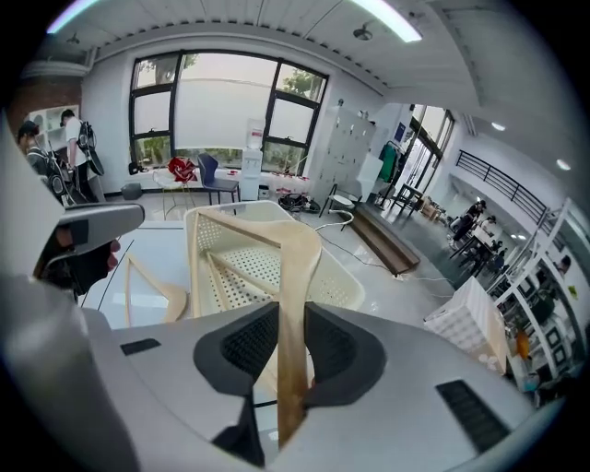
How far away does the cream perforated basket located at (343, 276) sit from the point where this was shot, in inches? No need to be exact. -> The depth is 10 in.
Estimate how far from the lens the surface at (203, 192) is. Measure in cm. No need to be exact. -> Roughly 232 cm from the viewpoint.
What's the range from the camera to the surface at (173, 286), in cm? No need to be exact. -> It's about 26 cm away.
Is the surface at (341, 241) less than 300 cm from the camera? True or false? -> true
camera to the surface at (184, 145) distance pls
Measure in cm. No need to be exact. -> Maybe 191 cm.
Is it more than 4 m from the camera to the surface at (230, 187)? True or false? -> false
